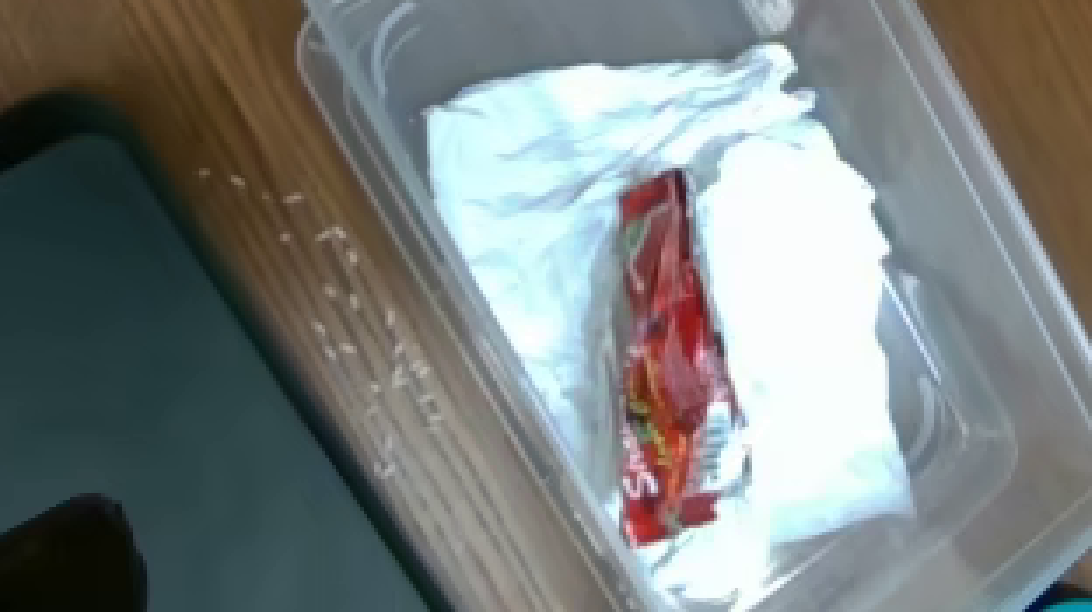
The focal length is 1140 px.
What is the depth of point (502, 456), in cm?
44.7
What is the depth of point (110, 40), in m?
0.415
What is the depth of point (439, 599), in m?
0.431
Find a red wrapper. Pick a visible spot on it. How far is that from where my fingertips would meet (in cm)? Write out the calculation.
Where the fingertips would meet: pixel (679, 563), depth ≈ 9.5 cm
Red wrapper: pixel (680, 414), depth ≈ 41.3 cm
Forward = object depth − fingertip depth = 41.3 − 9.5 = 31.8 cm
Right of the fingertips ≈ -0.3 cm
Down from the fingertips ≈ 5.8 cm
Distance = √(forward² + right² + down²) = √(31.8² + (-0.3)² + 5.8²) = 32.3 cm
